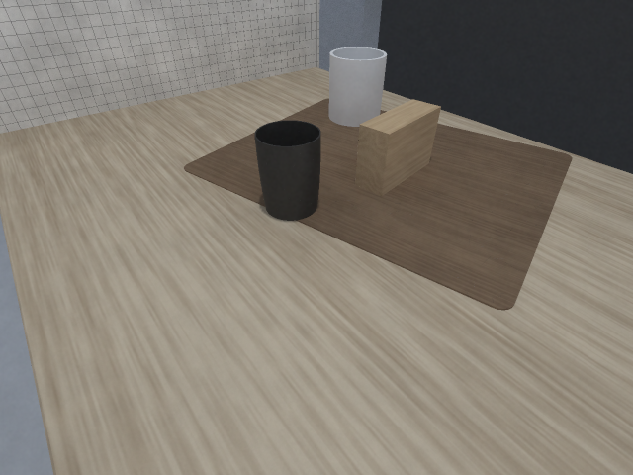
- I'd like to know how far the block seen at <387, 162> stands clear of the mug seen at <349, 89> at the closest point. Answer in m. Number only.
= 0.12
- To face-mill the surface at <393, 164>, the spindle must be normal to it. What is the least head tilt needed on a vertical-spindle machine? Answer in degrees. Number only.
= 90
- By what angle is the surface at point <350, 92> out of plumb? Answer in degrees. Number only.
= 0
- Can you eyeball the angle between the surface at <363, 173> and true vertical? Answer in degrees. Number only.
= 0
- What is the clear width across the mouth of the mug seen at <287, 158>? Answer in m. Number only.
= 0.07
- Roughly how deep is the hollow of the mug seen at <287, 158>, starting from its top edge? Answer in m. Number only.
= 0.08
